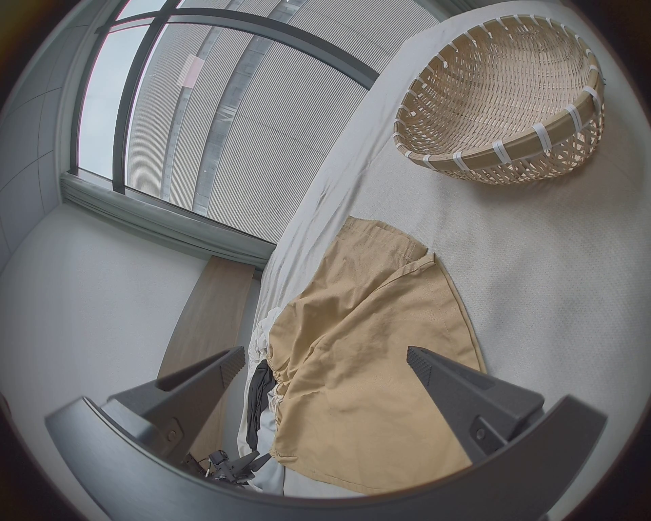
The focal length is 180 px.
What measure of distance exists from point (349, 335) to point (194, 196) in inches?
58.96

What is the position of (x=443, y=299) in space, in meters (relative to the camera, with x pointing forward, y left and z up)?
(0.153, -0.119, -0.038)

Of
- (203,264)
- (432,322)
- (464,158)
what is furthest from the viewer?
(203,264)

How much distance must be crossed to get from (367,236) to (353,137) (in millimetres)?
533

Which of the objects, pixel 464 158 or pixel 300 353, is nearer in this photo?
pixel 464 158

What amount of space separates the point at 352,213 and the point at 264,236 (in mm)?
1125

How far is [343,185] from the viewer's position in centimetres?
49.6

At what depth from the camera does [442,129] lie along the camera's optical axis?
0.183 m

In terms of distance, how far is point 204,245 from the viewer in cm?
120.9

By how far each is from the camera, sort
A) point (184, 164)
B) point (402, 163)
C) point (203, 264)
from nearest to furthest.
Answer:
point (402, 163), point (184, 164), point (203, 264)

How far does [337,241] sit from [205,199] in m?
1.286

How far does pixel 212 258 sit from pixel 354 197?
4.419 ft

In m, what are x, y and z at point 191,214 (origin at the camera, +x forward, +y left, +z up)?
(1.192, 1.085, 0.382)

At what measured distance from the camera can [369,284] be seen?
232mm

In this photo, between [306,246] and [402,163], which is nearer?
[402,163]

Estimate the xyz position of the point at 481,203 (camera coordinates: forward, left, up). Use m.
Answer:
(0.134, -0.158, 0.059)

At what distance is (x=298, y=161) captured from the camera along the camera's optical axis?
104.4 cm

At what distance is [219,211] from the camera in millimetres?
1221

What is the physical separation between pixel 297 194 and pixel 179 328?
115.5 centimetres

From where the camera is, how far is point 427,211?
0.203m

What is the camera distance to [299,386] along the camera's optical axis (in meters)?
0.282

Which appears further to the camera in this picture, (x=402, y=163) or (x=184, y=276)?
(x=184, y=276)

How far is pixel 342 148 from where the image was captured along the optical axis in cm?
67.8
